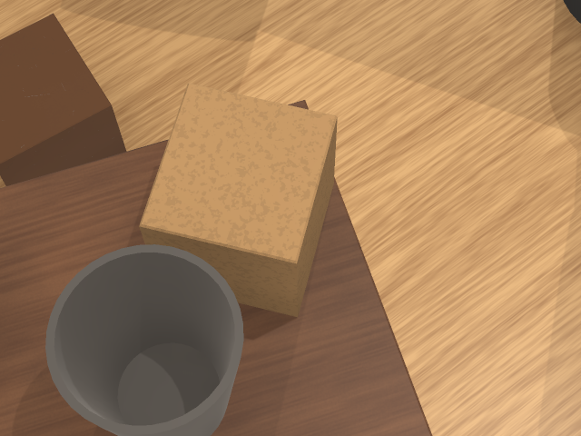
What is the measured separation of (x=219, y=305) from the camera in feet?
1.323

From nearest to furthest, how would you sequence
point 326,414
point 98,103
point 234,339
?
point 234,339
point 326,414
point 98,103

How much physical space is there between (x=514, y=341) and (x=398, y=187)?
0.097 metres

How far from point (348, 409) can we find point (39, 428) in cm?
12.5

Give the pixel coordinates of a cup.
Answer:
[146,342]

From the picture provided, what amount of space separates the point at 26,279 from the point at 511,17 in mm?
300

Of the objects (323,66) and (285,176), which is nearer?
(285,176)

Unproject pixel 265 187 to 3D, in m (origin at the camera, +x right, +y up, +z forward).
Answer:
(-0.009, 0.012, 0.423)

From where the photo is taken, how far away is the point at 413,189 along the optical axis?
1.858 ft

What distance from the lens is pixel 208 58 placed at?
1.965ft

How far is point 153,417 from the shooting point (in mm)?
448

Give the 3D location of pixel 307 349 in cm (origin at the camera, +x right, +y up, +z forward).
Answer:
(0.7, -5.5, 46.3)

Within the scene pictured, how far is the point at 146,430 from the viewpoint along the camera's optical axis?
14.59 inches

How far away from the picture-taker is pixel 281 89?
1.938 feet

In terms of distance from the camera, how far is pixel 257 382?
1.501 ft

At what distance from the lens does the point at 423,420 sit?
0.450 meters

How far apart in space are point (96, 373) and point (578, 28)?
33.3 cm

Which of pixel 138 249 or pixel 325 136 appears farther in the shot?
pixel 325 136
